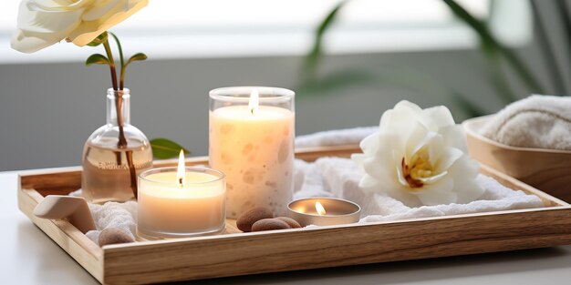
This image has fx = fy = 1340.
Length of the glass vase located at (115, 154)?
Answer:
9.5cm
Planning a pinch grasp: is the smaller glass candle located at (181, 202) narrower than the 4cm finger gap? Reply YES or NO.
Answer:
NO
Let me know whether the glass vase located at (115, 154) exceeds 2.3cm in width. Reply YES or NO.
Answer:
YES
gripper aperture needed for the glass candle holder located at (254, 146)?
Answer:
7.0cm
Is the white flower located at (419, 157)'s width bigger than 7cm? Reply YES or NO.
Answer:
YES
